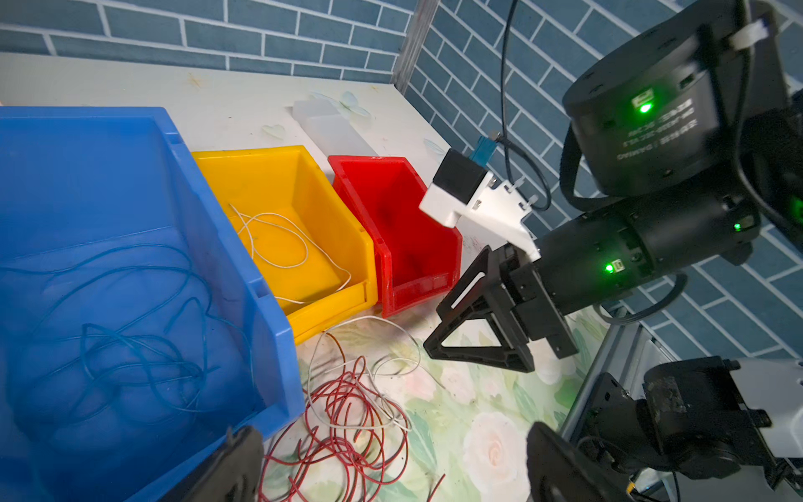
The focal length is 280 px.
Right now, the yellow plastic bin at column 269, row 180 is 11.3 inches from the gripper tips.
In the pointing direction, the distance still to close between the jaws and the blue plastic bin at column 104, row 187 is 6.4 inches.
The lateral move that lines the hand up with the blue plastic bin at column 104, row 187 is 8.9 inches left.
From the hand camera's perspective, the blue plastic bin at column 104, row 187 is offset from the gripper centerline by 1.7 inches up.
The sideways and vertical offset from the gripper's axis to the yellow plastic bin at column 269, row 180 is 5.3 inches left and 1.2 inches up.
